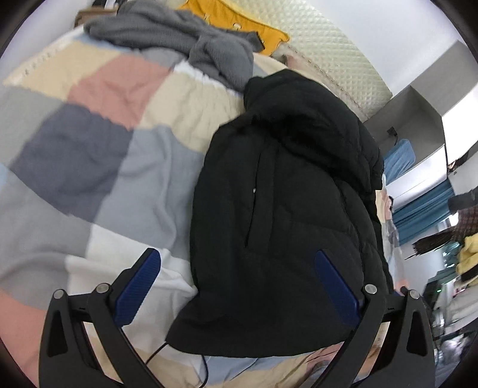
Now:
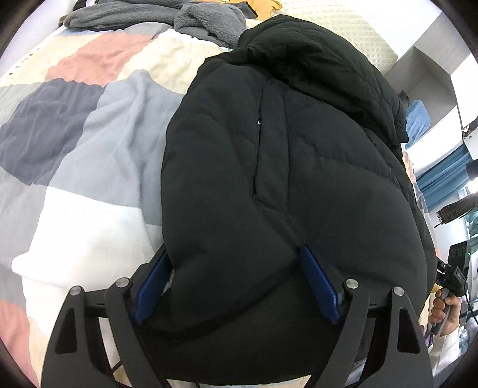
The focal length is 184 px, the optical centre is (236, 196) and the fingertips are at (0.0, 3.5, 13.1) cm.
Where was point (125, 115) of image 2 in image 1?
[157, 174]
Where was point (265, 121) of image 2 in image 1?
[258, 189]
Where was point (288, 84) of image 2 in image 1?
[281, 143]
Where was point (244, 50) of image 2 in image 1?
[250, 116]
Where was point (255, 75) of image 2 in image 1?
[256, 143]
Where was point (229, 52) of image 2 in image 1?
[238, 118]
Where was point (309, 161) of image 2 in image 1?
[285, 225]
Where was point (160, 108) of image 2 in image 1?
[182, 167]
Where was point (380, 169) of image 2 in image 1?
[339, 226]
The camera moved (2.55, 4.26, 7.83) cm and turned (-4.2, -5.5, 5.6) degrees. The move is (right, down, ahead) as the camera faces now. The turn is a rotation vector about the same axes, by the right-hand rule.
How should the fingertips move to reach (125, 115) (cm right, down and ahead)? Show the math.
Same point in image 1: (157, 174)
Lens distortion: too large to triangulate
Depth ≈ 14.5 cm
Right of the camera ≈ -11.0 cm
Down from the camera ≈ -8.0 cm
Offset = (right, down, depth) − fingertips = (-11.0, -8.0, 14.5) − (0.0, 3.5, 13.1) = (-11.0, -11.5, 1.4) cm
Would the fingertips close on that exact spot? no
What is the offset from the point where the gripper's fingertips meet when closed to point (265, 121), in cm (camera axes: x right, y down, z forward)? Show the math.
Same point in image 1: (258, 189)
Lens distortion: too large to triangulate
Depth ≈ 16.2 cm
Right of the camera ≈ 2.7 cm
Down from the camera ≈ -7.2 cm
Offset = (right, down, depth) − fingertips = (2.7, -7.2, 16.2) − (0.0, 3.5, 13.1) = (2.7, -10.7, 3.1) cm
Would the fingertips close on that exact spot? no
